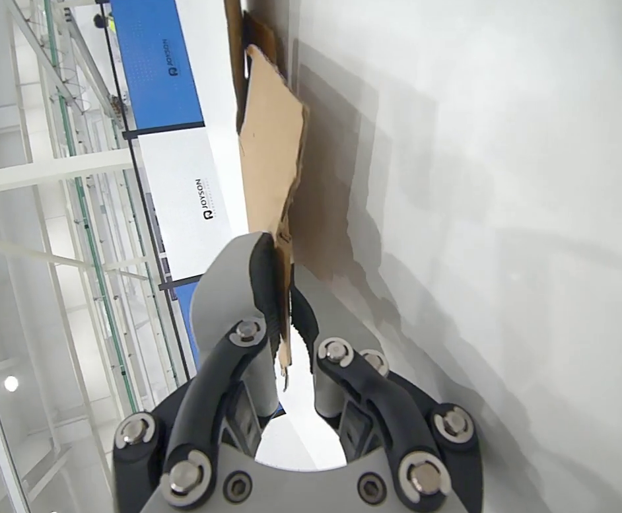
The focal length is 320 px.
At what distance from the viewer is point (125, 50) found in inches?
113.07

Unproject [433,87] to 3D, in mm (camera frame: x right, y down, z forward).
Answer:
(26, -37, 69)

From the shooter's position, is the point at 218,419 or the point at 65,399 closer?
the point at 218,419

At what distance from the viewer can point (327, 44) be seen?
0.10 meters

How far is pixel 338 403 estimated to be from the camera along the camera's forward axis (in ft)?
0.29

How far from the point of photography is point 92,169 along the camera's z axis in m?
2.81

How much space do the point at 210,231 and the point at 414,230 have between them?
2.85m

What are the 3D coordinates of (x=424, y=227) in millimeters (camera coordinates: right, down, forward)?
(29, -7, 81)

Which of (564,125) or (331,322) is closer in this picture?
(564,125)

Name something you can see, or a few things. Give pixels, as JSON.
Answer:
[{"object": "carton", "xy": [271, 149]}]

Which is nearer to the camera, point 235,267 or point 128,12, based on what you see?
point 235,267

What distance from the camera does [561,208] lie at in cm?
4.9

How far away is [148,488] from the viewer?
59 mm

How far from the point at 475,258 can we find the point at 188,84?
3494 millimetres

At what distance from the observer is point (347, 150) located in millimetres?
109

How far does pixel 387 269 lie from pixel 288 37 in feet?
0.35

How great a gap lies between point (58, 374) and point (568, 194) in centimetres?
596.8

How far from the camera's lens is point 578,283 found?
0.05 m
